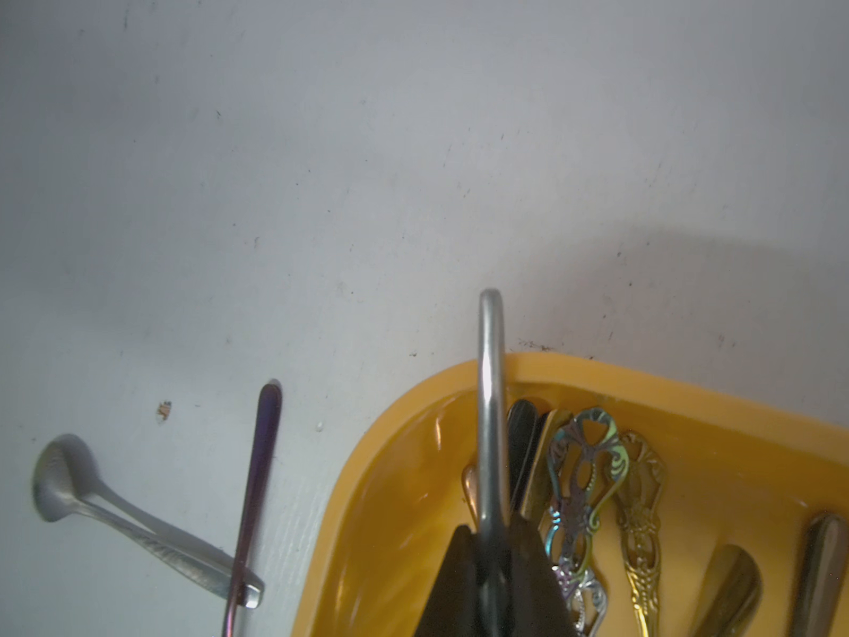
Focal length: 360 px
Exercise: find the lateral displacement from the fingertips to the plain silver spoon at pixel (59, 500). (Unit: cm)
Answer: 22.8 cm to the left
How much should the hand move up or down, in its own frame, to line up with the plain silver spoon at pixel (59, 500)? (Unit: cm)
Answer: 7.8 cm down
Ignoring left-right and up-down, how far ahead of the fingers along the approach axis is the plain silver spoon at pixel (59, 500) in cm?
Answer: 7.3 cm
